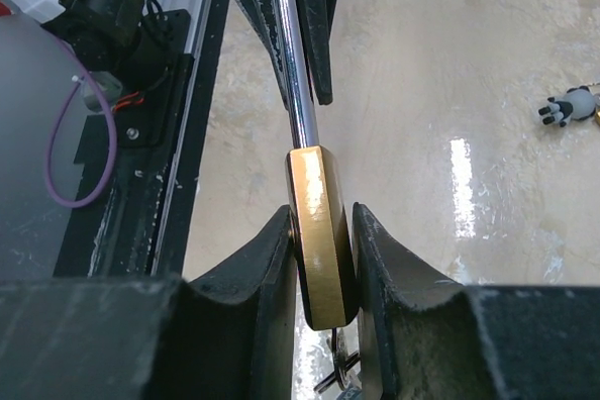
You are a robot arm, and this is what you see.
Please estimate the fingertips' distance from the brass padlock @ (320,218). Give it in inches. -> 1.7
